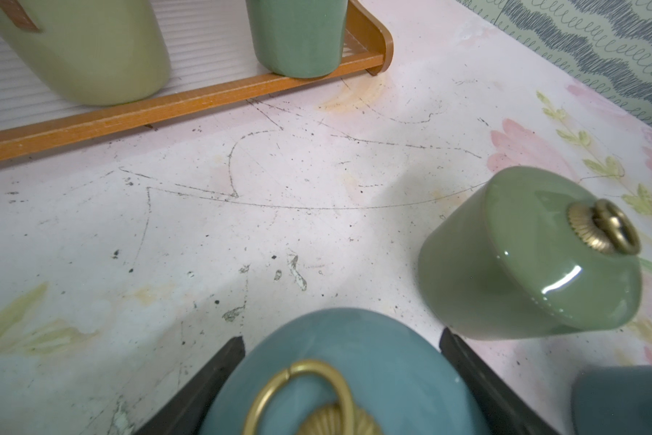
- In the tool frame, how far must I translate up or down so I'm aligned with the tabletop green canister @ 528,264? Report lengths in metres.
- 0.027 metres up
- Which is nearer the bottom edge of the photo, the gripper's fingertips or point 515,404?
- point 515,404
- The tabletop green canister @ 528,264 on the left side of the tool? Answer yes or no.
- no
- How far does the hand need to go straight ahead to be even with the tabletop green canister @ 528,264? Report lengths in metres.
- 0.015 metres
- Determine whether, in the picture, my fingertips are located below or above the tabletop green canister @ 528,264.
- below
